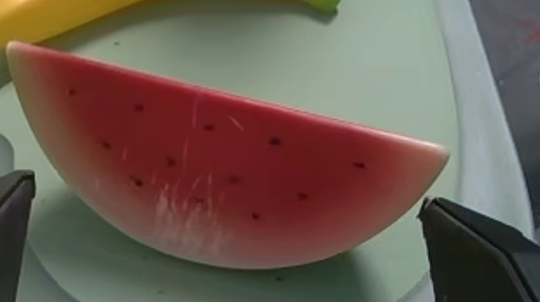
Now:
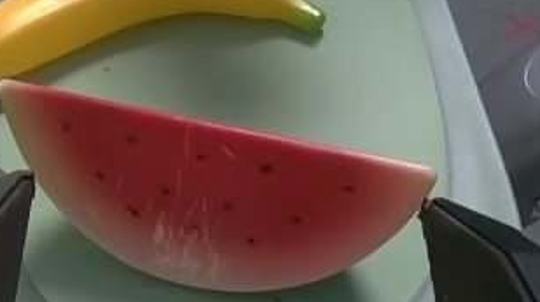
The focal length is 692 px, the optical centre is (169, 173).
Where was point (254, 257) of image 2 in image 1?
[258, 233]
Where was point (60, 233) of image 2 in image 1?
[63, 201]
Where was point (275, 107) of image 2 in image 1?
[285, 83]
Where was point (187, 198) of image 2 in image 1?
[193, 169]
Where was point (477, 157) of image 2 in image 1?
[490, 145]
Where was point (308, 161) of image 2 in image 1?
[317, 135]
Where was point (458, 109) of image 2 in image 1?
[473, 96]
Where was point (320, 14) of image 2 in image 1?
out of view
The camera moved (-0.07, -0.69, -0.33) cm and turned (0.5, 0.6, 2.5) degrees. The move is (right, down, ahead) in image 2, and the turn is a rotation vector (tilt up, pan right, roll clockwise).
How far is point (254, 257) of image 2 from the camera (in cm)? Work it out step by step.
Same point in image 1: (258, 233)
Lens distortion: small
Without the rotation = (258, 233) rotated by (-0.5, -0.6, -2.5) degrees = (253, 235)
Parallax in y = 235 - 257 = -22 px
Pixels from centre = 235 - 173 = 62 px
Depth = (focal length * move down - pixels from centre * move ahead) / parallax = (692 * (-0.69) - 62 * (-0.33)) / (-22) = (-477.48 - (-20.46)) / (-22) = -457.02 / (-22) = 20.8 cm
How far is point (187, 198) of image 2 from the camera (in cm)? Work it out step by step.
Same point in image 1: (193, 169)
Lens distortion: small
Without the rotation = (193, 169) rotated by (-0.5, -0.6, -2.5) degrees = (186, 174)
Parallax in y = 174 - 198 = -24 px
Pixels from centre = 174 - 173 = 1 px
Depth = (focal length * move down - pixels from centre * move ahead) / parallax = (692 * (-0.69) - 1 * (-0.33)) / (-24) = (-477.48 - (-0.33)) / (-24) = -477.15 / (-24) = 19.9 cm
